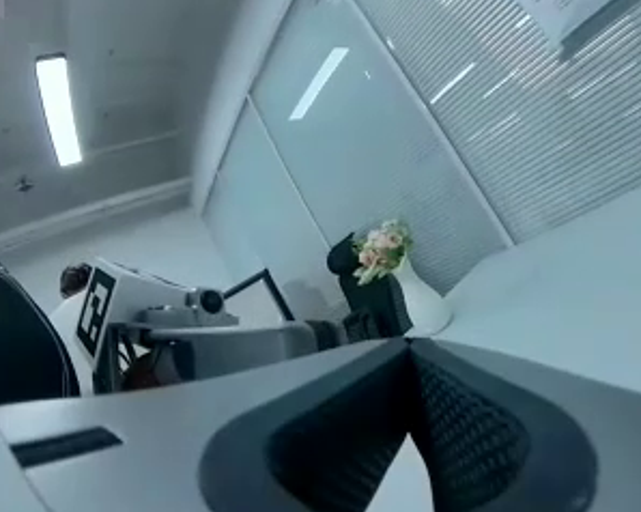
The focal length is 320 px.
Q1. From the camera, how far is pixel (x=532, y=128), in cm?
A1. ~84.6 cm

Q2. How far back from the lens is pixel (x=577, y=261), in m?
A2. ~0.571 m

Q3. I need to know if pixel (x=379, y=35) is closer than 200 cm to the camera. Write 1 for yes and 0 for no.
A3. 1

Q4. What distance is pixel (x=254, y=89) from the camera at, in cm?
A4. ~209.9 cm

